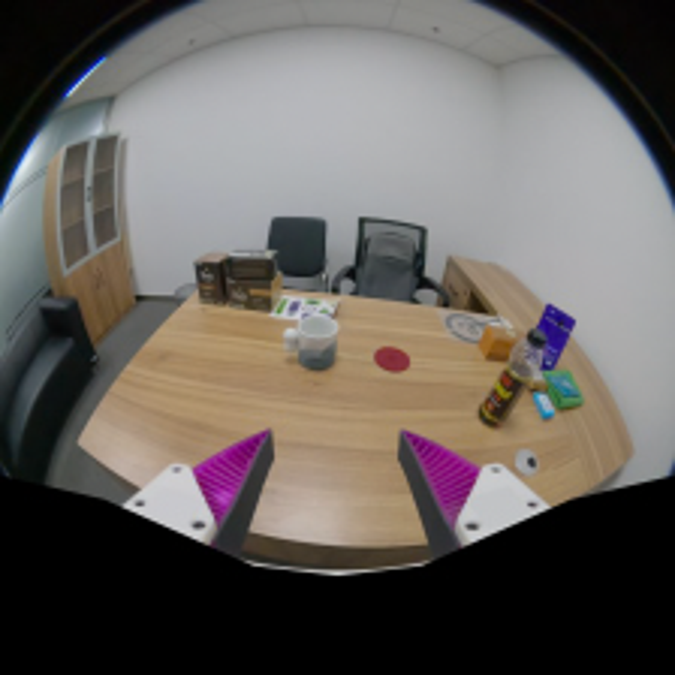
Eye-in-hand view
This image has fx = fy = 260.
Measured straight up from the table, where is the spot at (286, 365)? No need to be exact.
It's 0 inches up.
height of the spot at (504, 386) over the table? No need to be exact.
Its height is 4 inches.
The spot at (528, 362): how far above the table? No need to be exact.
Its height is 7 inches.
